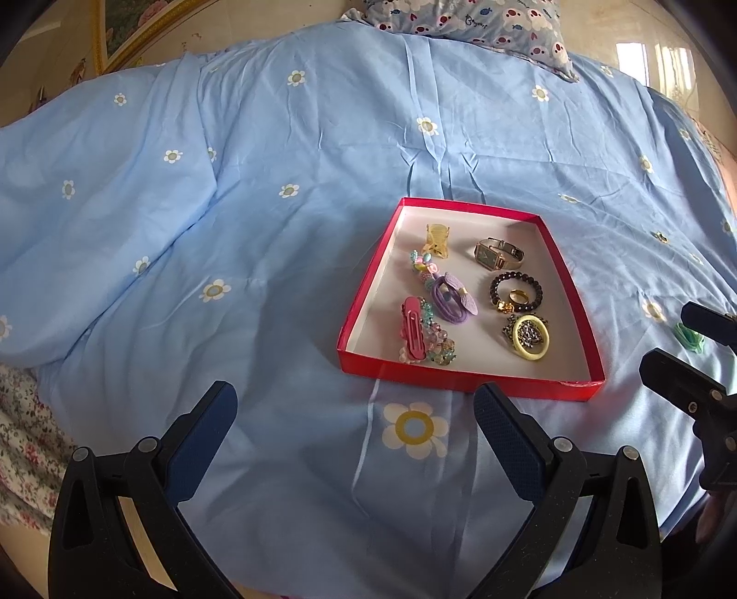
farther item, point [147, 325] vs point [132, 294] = Point [132, 294].
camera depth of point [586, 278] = 263 mm.
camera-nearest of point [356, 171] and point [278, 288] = Point [278, 288].
